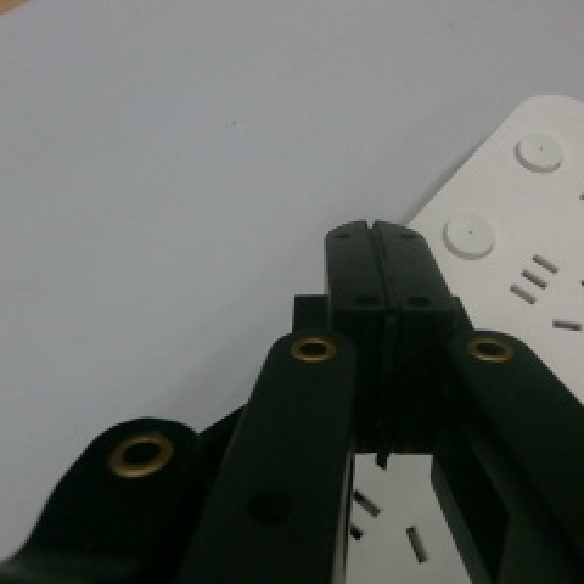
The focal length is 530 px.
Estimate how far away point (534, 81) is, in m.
0.23
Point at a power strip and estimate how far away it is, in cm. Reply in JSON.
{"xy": [558, 225], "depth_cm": 16.0}
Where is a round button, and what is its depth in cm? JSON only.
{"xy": [468, 229], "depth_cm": 15.7}
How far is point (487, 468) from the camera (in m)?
0.07
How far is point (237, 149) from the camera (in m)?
0.21
